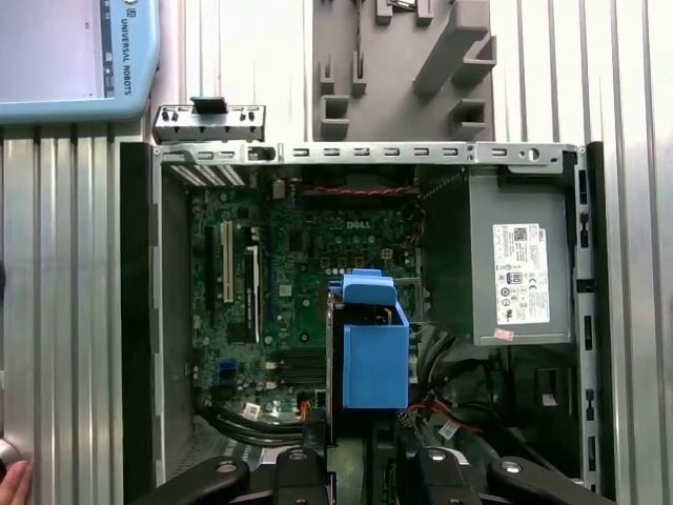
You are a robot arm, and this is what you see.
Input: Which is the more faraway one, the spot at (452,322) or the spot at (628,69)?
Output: The spot at (628,69)
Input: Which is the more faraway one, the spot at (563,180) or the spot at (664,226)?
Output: The spot at (664,226)
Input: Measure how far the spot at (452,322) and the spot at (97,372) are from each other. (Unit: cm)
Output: 38.2 cm
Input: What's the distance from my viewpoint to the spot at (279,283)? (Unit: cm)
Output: 45.1 cm
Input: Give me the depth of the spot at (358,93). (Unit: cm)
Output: 46.7 cm
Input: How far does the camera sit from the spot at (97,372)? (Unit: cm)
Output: 45.3 cm
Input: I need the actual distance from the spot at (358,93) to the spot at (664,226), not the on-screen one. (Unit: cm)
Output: 40.1 cm
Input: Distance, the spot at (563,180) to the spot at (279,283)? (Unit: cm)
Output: 28.5 cm
